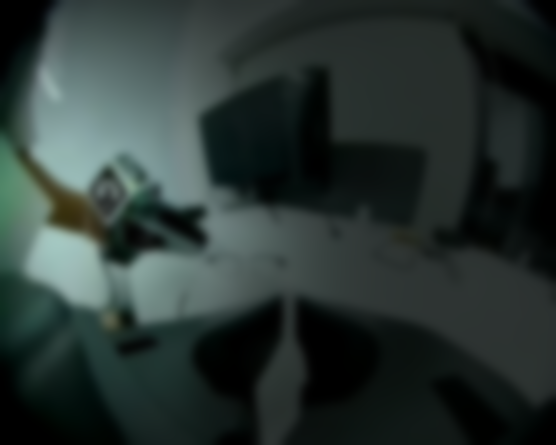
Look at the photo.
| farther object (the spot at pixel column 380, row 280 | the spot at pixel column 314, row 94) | The spot at pixel column 314, row 94. |
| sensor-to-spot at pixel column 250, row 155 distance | 51.9 cm. |
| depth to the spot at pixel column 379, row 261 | 26.7 cm. |
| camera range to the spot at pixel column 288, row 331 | 16.6 cm. |
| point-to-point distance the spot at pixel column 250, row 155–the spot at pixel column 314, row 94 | 30.5 cm. |
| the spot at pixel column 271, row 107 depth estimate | 39.0 cm. |
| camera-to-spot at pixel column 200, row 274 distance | 28.5 cm. |
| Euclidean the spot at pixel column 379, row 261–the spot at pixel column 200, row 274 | 39.1 cm. |
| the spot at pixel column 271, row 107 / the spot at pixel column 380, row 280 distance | 54.6 cm. |
